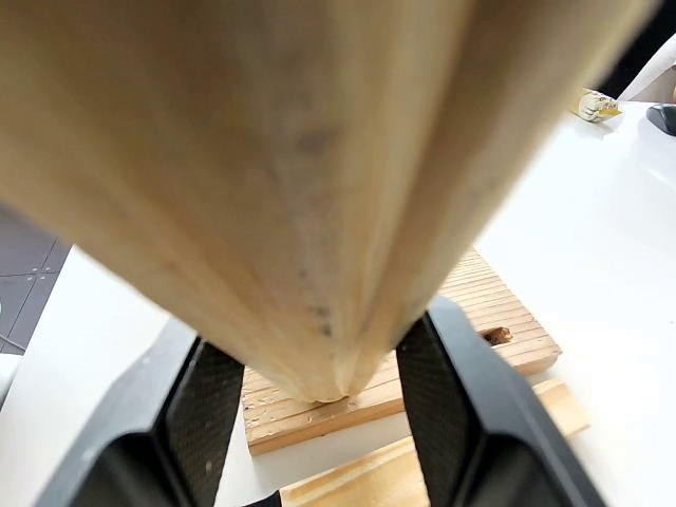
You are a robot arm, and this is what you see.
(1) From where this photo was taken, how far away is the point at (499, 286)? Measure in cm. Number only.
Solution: 27.4
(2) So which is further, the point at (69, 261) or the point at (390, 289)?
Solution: point at (69, 261)
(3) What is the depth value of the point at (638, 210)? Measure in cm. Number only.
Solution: 41.2
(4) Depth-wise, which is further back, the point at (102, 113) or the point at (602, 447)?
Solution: point at (602, 447)
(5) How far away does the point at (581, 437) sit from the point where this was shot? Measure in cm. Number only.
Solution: 22.1
